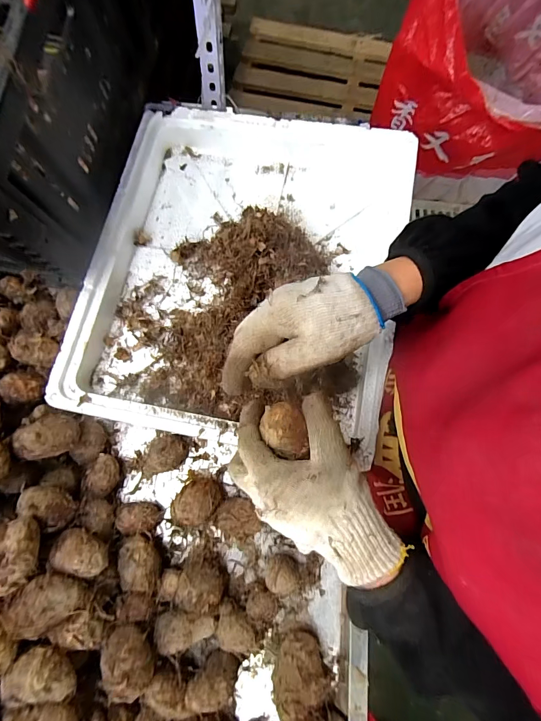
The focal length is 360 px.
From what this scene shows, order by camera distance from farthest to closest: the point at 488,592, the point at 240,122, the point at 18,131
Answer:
the point at 240,122 → the point at 18,131 → the point at 488,592

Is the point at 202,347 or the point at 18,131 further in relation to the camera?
the point at 202,347

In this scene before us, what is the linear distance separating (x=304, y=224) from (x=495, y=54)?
628mm

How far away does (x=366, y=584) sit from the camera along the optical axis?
0.803 ft

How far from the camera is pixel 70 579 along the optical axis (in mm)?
349

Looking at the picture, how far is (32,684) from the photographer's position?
323 mm

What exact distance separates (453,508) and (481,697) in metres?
0.142

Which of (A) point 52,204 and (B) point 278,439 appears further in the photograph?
(A) point 52,204

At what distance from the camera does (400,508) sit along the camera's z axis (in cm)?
33.2

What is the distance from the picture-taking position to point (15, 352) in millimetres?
407

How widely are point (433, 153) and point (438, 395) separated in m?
0.630

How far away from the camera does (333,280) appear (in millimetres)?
288

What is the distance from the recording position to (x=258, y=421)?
289 mm

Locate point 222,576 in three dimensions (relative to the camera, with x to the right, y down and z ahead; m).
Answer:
(-0.052, 0.235, 0.386)

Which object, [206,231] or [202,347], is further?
[206,231]

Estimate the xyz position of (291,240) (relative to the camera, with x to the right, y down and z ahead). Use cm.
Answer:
(2.6, -14.8, 43.9)

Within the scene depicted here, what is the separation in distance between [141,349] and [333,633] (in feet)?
1.312

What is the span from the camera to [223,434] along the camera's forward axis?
0.384 meters

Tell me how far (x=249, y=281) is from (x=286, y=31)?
152.1cm

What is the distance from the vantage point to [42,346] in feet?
1.354

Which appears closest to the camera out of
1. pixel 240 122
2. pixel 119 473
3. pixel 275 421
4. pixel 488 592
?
pixel 488 592

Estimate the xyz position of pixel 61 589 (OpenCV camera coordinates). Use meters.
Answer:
(-0.198, 0.217, 0.337)

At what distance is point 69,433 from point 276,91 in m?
1.526
